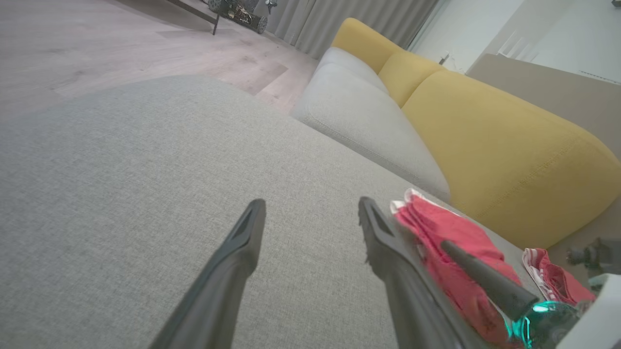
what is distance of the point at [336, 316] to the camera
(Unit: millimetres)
201mm
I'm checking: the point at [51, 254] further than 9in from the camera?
No
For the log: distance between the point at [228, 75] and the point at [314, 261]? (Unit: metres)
1.518m
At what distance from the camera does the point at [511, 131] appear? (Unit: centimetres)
70.9cm
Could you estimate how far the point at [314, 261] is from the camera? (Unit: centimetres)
22.7cm
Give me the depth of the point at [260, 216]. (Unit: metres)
0.097m
